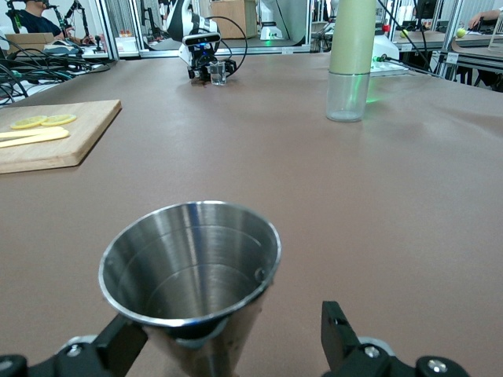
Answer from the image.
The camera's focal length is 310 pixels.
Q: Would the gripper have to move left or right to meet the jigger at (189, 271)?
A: Left
